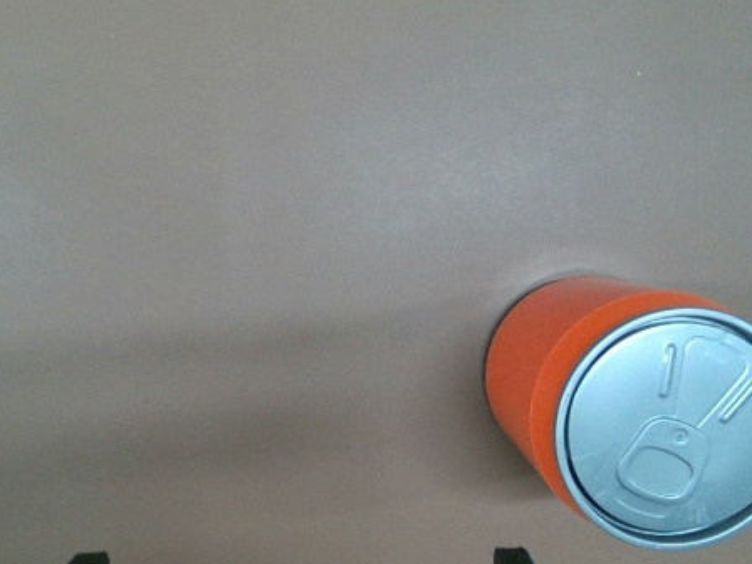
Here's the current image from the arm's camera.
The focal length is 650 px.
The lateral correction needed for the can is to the right.
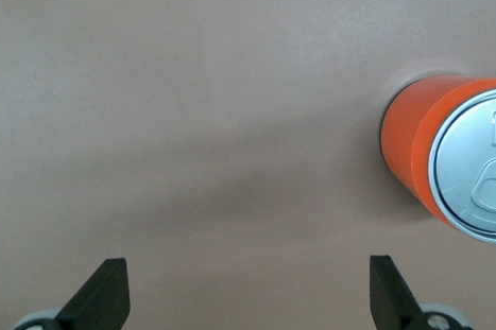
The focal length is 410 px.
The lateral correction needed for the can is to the right.
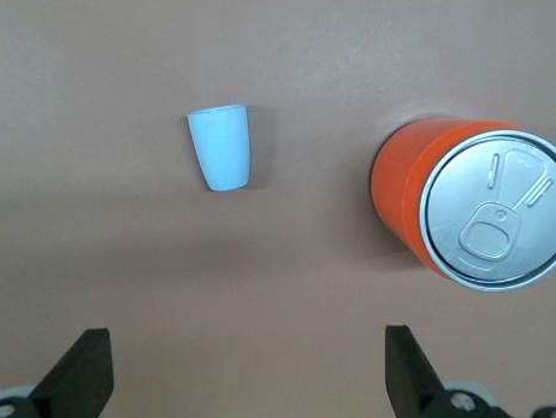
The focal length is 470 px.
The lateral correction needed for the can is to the right.
